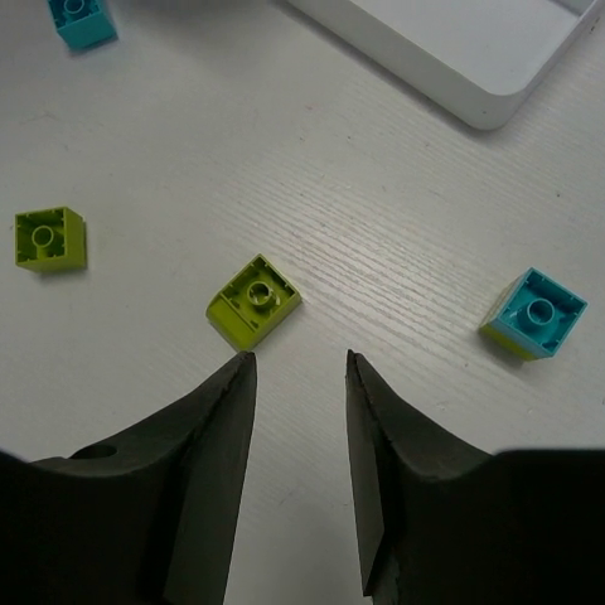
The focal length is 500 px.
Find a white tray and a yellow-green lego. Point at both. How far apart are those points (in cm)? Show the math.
White tray: at (475, 56), depth: about 30.3 cm
Yellow-green lego: at (257, 301), depth: about 27.9 cm
Gap in the image plane: about 20.1 cm
Depth gap = 30.3 - 27.9 = 2.4 cm
Distance = sqrt(gap in the image plane^2 + depth gap^2) = sqrt(20.1^2 + 2.4^2) = 20.2 cm
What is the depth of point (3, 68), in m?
0.331
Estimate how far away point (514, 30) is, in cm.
30.4
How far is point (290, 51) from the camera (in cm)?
31.6
